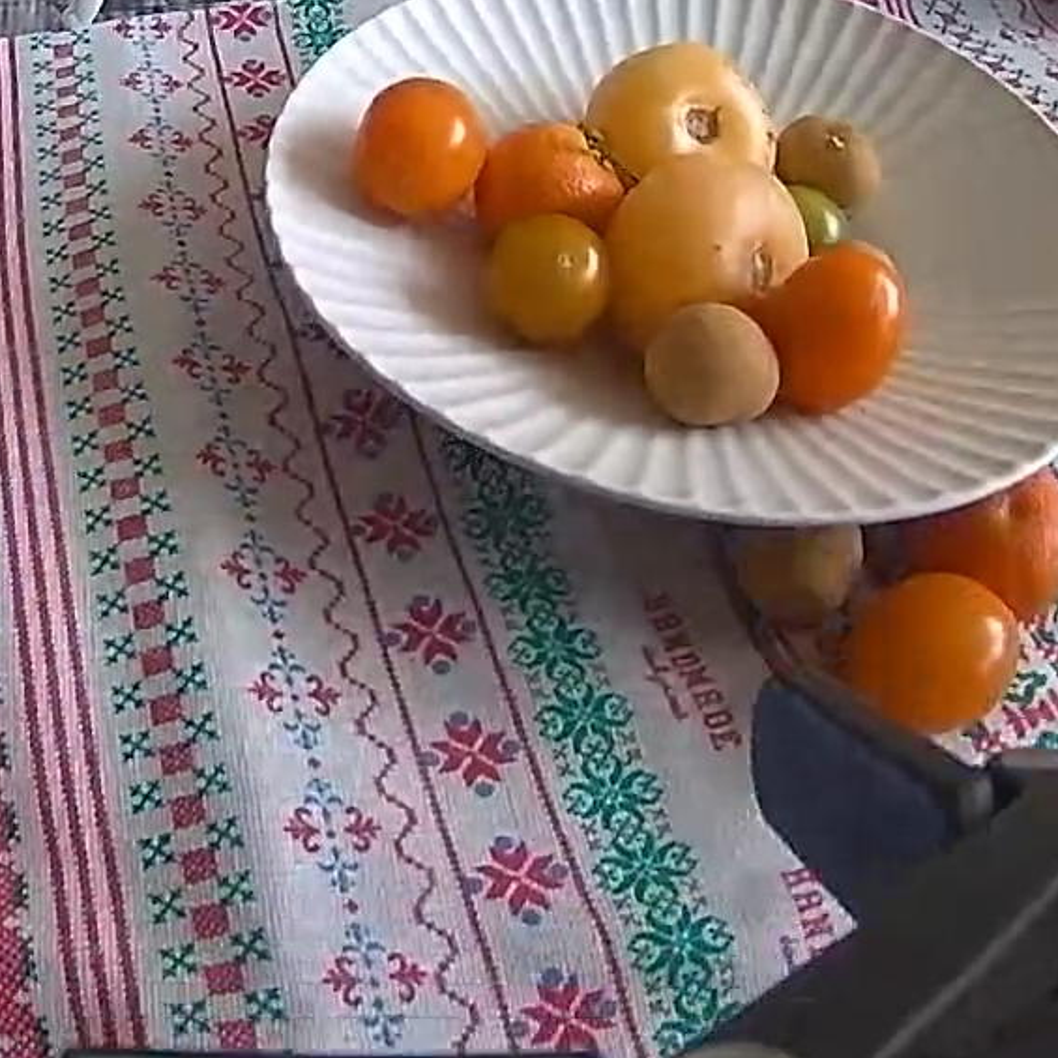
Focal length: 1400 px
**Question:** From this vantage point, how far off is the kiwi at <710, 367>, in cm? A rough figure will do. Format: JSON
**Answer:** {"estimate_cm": 28}

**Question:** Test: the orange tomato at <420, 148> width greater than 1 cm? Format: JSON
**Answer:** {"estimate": true}

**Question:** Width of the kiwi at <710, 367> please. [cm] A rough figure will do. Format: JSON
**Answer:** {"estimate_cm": 3}

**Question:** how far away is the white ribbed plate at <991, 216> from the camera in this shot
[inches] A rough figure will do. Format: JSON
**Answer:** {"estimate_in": 13}

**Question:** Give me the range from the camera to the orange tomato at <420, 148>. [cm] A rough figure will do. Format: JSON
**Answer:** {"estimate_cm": 32}

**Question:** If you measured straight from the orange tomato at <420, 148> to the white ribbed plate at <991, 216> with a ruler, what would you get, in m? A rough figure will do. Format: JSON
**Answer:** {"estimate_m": 0.15}

